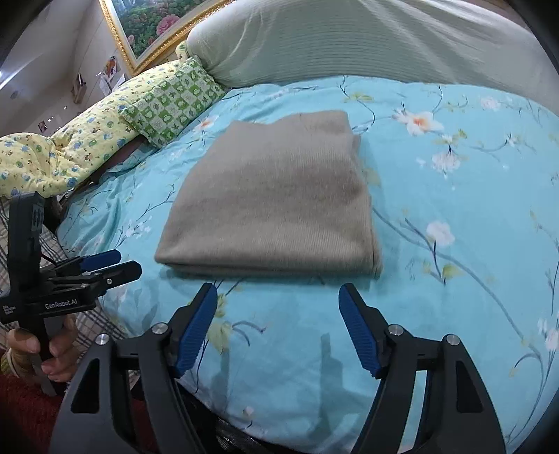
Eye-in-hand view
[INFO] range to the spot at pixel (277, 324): 6.6 inches
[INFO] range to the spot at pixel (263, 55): 19.2 inches
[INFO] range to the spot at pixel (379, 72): 15.8 inches
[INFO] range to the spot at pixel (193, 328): 3.1 inches
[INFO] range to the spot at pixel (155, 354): 2.2 inches
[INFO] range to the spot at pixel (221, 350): 6.5 inches
